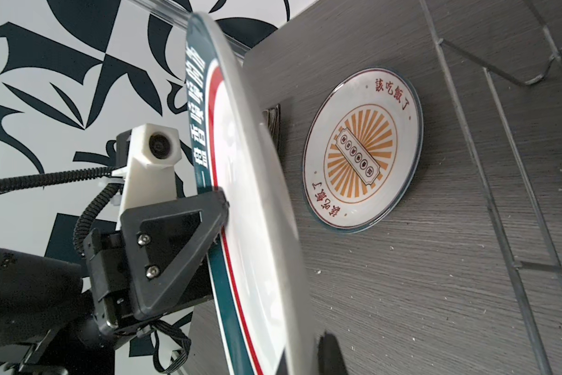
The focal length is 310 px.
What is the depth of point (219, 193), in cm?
18.8
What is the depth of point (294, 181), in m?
0.527
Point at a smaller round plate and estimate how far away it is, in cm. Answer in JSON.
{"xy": [366, 133], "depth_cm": 41.4}
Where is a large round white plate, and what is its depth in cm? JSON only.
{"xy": [257, 343], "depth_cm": 15.8}
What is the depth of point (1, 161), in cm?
57.2
